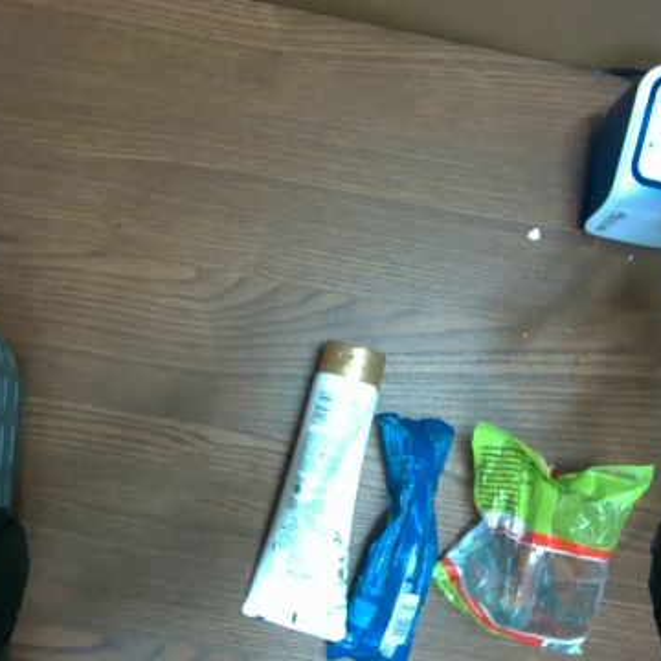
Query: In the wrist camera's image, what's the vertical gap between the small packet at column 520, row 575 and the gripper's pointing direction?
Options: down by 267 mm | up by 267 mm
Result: down by 267 mm
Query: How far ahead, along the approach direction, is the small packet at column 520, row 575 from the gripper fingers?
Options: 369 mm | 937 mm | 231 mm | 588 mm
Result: 231 mm
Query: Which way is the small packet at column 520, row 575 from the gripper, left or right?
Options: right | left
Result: right
